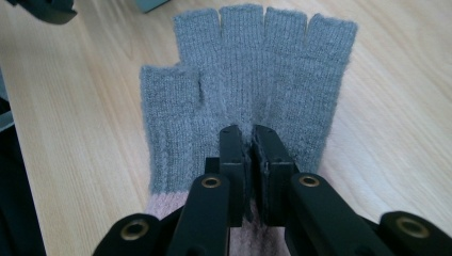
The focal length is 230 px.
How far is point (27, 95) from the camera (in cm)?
22.3
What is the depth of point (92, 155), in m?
0.199
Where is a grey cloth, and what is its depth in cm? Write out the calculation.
Location: (256, 75)
Endpoints: (142, 105), (339, 84)
Span in pixels = √((339 - 142)² + (105 - 84)²) = 198 px
True span ≈ 9.6 cm
Distance from the camera = focal length × true span / span in pixels = 230 × 9.6 / 198 = 11.2 cm
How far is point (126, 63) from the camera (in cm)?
22.0
